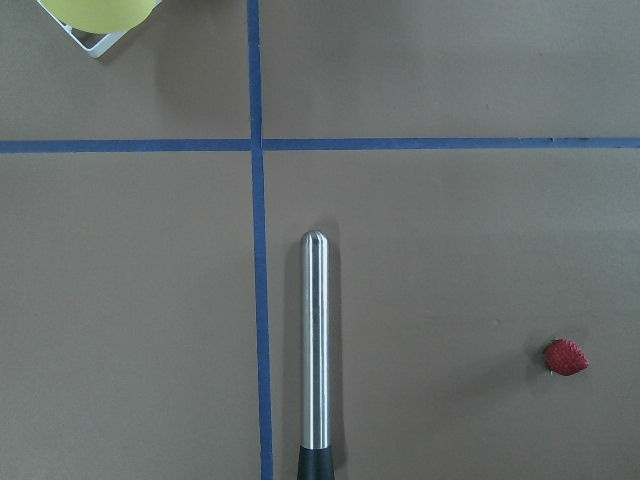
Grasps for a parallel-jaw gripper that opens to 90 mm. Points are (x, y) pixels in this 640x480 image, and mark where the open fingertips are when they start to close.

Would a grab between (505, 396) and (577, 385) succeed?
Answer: No

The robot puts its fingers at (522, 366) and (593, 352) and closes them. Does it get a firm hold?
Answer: Yes

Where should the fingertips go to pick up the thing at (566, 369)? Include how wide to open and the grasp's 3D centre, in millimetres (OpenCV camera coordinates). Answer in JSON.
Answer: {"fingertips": [[549, 383], [566, 327]], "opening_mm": 51, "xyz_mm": [208, 99, 407]}

